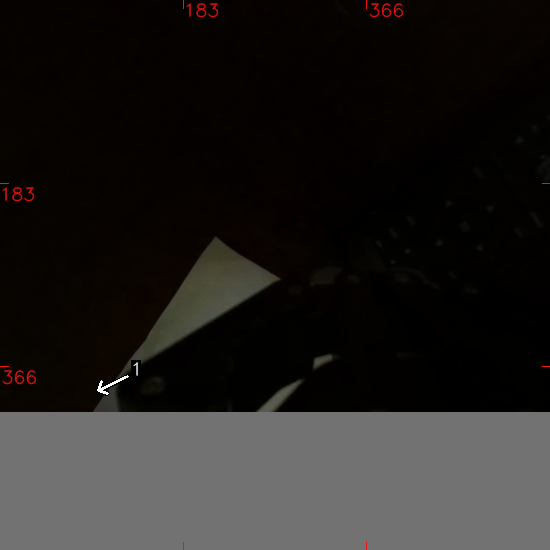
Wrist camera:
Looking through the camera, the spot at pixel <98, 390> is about 23.0 centimeters away.
